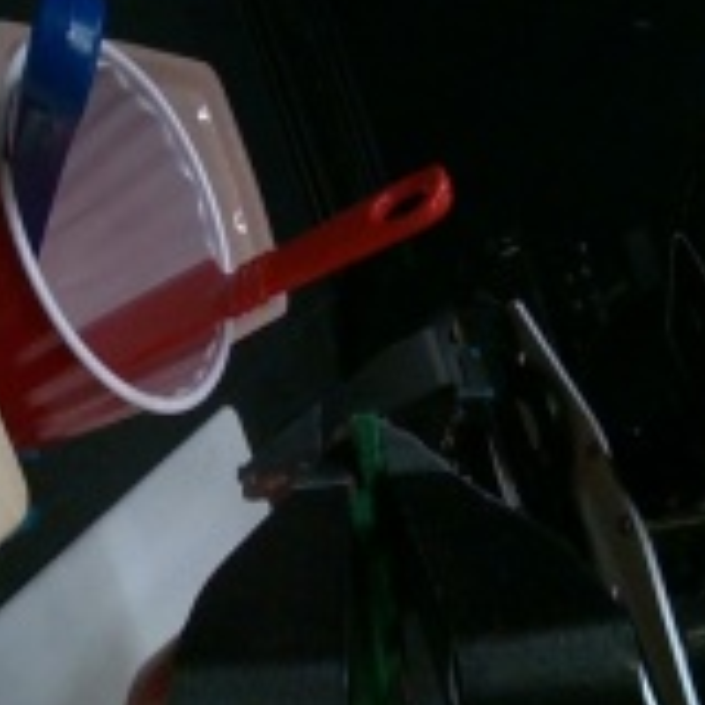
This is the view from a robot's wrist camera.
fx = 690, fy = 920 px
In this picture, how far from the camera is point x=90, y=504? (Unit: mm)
307 millimetres

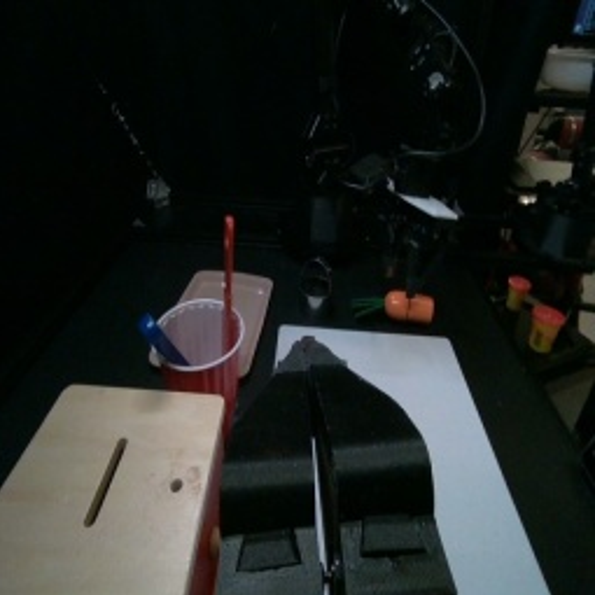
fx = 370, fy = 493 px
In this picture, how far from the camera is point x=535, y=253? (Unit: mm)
737 millimetres

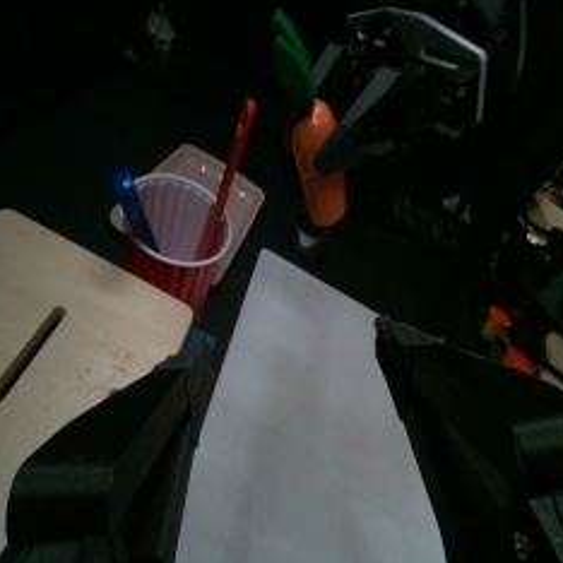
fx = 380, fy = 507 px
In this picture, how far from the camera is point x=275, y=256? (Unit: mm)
520 millimetres

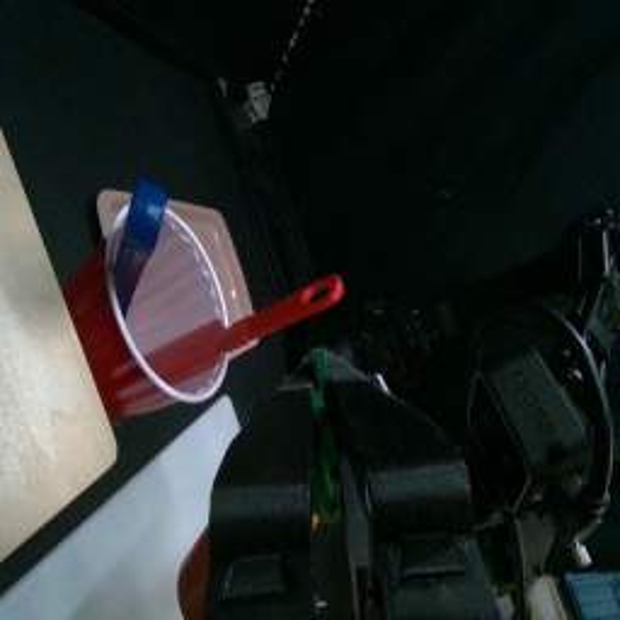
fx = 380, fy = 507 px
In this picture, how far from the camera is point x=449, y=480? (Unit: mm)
72 millimetres

